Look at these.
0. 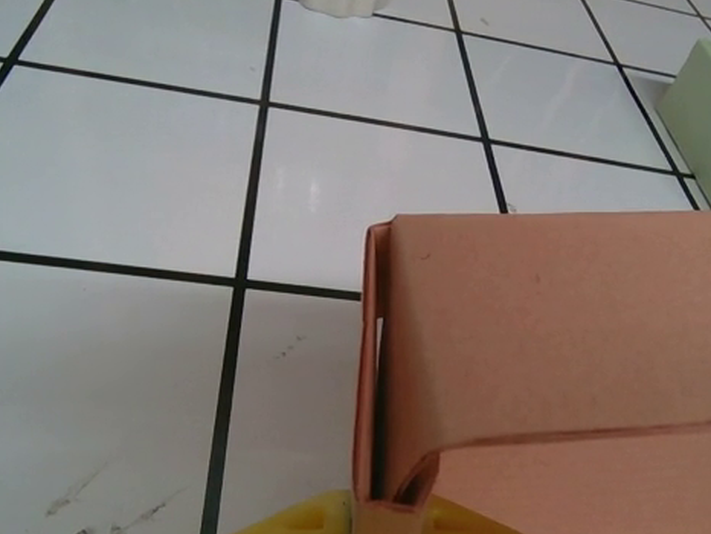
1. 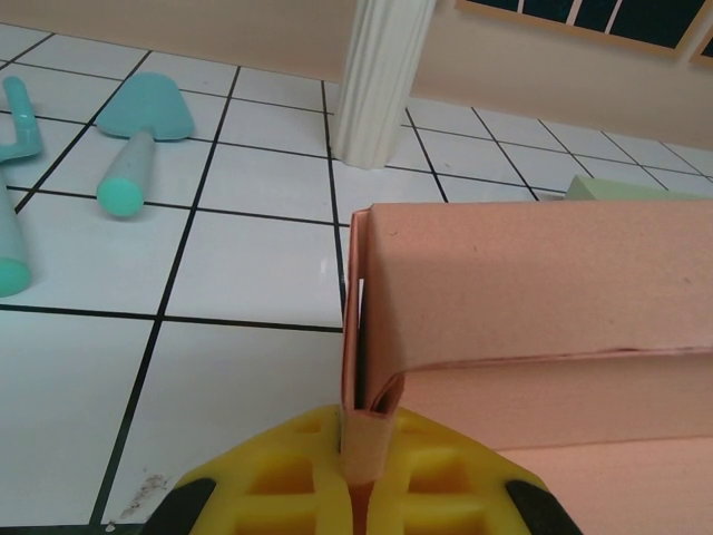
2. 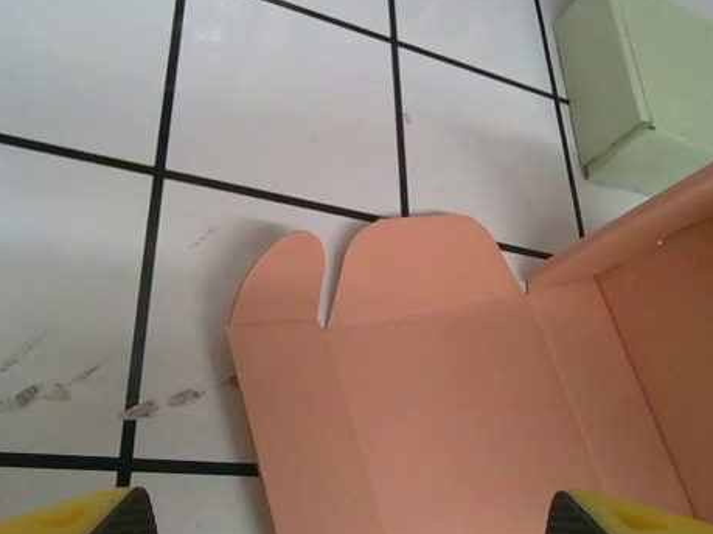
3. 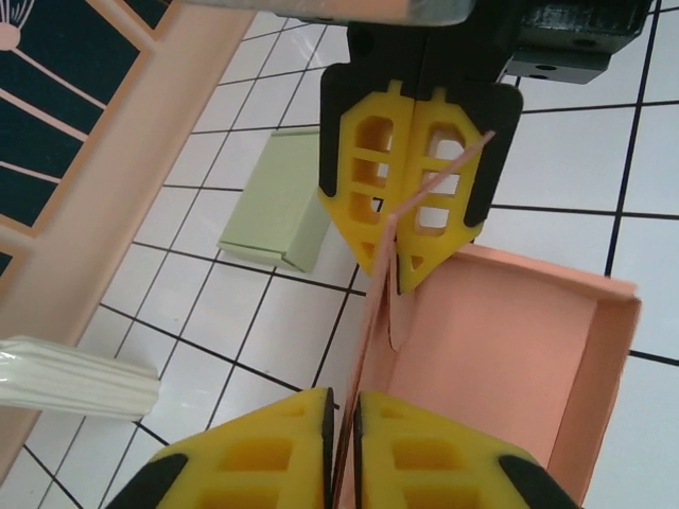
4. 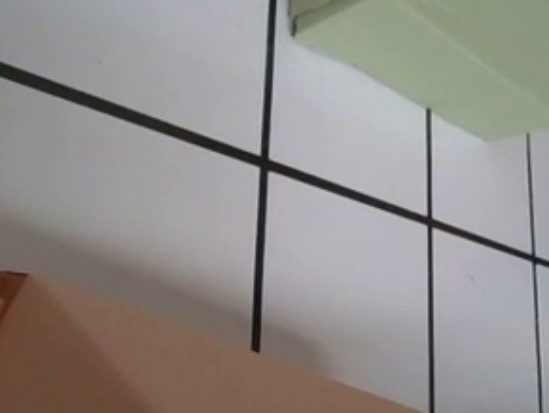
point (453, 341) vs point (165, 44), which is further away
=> point (453, 341)
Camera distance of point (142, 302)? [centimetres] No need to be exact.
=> 21 centimeters
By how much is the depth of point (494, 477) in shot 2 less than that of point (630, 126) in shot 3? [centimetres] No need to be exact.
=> 10 centimeters
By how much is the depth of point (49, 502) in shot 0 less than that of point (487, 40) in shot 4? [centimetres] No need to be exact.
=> 16 centimeters
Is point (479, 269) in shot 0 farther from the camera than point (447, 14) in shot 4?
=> no
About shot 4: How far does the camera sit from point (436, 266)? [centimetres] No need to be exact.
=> 32 centimeters
